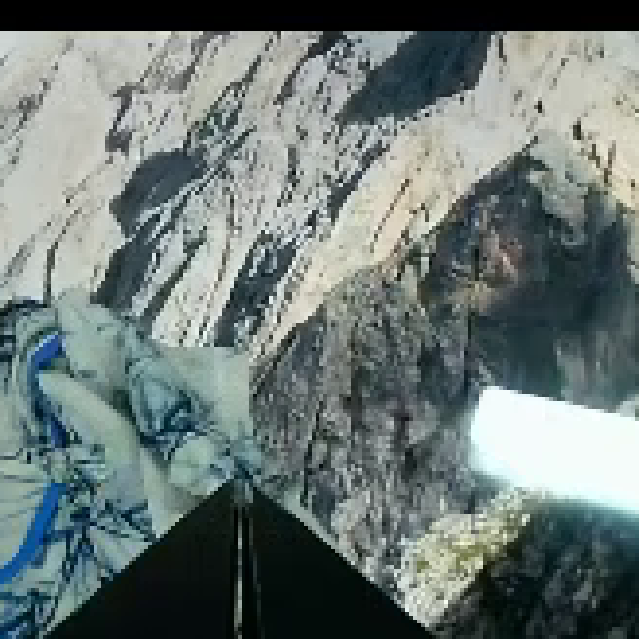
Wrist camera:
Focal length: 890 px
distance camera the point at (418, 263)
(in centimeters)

57.4 cm

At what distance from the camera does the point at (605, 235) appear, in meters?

0.560 m

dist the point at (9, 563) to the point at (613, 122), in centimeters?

45.8 cm

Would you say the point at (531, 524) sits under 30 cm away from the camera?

No

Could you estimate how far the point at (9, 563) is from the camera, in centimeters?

47.5 cm

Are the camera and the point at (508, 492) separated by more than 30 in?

No

